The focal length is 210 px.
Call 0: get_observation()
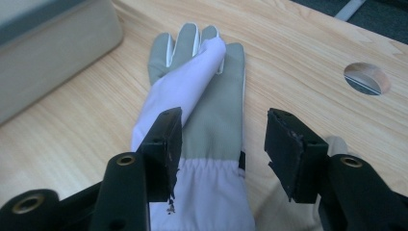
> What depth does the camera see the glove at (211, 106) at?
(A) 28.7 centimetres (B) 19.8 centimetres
(B)
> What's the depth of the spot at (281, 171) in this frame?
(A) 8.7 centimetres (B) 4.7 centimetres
(A)
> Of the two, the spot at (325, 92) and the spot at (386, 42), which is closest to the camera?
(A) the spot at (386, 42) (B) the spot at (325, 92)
(B)
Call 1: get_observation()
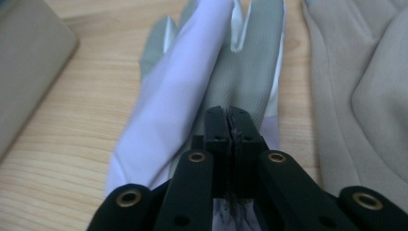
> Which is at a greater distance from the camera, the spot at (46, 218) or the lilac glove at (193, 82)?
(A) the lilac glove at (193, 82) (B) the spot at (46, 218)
(B)
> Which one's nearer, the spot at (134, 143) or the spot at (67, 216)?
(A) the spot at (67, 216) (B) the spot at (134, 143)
(B)
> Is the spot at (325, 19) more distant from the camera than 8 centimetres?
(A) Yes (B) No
(A)
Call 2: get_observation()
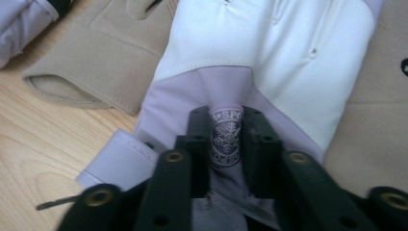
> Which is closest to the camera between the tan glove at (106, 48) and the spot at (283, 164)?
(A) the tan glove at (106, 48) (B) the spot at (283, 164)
(B)
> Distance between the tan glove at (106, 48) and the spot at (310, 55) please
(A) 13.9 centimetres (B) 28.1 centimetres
(A)
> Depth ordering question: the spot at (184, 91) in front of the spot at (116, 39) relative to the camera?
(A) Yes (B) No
(A)
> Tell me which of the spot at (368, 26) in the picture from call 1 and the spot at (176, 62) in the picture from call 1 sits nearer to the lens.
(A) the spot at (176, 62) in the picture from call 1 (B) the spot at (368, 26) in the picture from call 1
(A)
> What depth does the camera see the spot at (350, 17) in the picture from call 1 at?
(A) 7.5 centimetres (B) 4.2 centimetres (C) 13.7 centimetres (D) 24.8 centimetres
(C)
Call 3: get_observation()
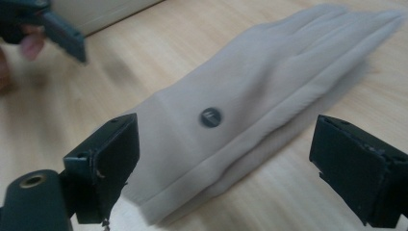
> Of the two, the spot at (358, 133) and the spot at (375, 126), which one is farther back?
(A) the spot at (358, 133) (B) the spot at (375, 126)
(B)
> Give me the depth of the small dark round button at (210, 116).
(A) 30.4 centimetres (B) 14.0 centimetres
(B)
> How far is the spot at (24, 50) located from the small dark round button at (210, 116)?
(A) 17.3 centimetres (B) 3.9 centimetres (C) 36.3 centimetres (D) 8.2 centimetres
(A)
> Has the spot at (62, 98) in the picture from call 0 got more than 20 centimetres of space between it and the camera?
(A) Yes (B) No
(A)
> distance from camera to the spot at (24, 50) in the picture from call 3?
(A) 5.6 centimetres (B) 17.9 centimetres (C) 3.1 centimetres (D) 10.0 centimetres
(B)
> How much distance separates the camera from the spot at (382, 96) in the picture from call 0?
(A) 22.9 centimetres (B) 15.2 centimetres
(A)
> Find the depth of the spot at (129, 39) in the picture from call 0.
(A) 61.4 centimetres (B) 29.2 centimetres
(B)
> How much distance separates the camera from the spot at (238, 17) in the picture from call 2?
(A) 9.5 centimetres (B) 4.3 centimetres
(A)
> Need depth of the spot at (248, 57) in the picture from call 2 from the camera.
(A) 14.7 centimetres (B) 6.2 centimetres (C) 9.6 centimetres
(C)
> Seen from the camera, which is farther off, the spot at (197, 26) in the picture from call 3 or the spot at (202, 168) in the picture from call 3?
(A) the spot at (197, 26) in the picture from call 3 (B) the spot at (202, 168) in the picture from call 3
(A)
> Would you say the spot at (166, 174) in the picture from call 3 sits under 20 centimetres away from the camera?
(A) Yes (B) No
(A)
